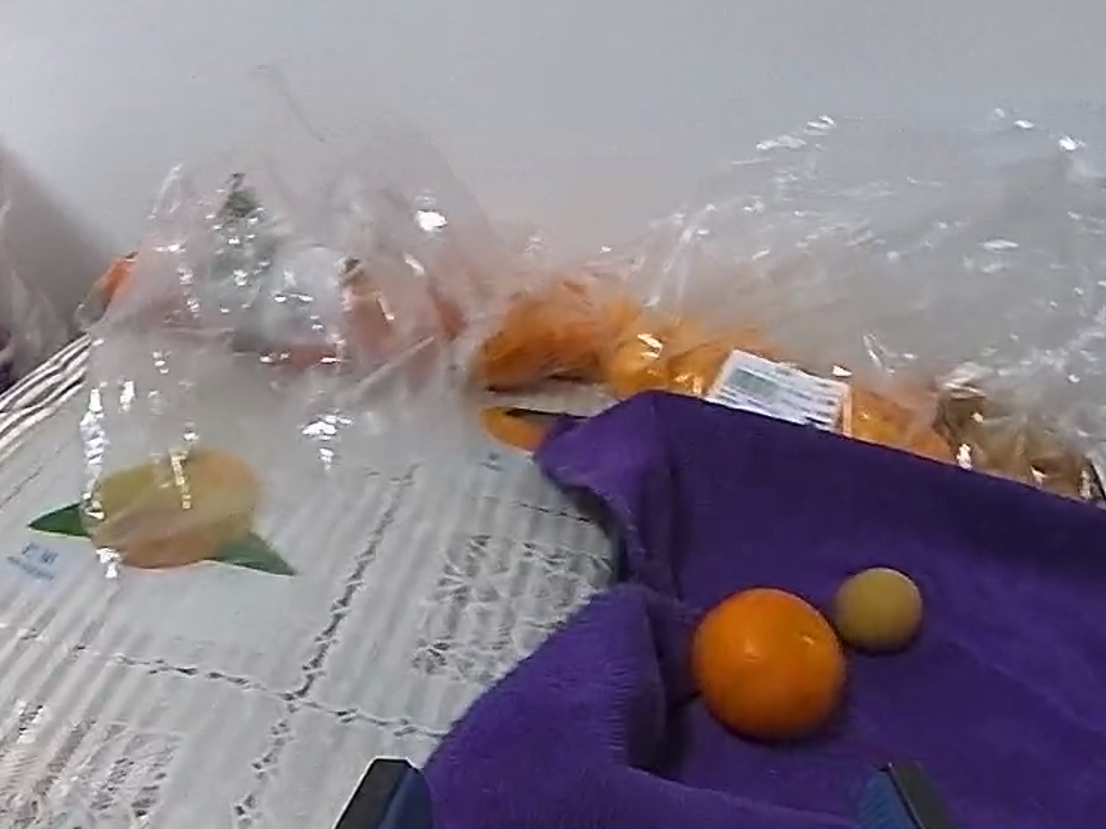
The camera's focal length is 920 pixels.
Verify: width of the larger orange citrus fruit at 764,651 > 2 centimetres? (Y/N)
Y

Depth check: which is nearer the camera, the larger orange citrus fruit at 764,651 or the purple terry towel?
larger orange citrus fruit

